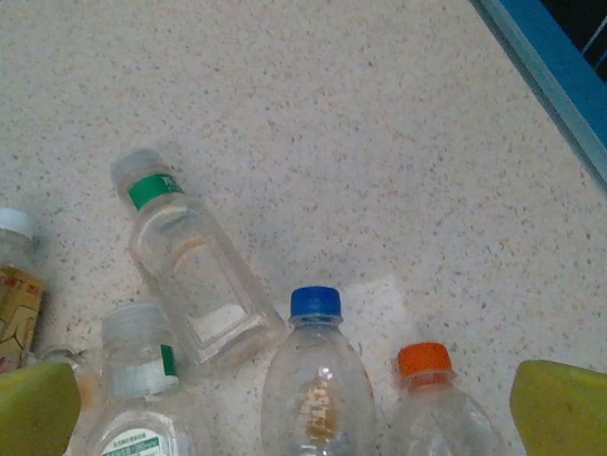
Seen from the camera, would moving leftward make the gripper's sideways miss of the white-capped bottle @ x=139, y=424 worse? no
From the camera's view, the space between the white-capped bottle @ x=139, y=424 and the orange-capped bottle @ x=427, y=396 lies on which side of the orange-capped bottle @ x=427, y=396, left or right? left
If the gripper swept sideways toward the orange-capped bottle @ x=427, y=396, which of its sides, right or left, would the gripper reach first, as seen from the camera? left
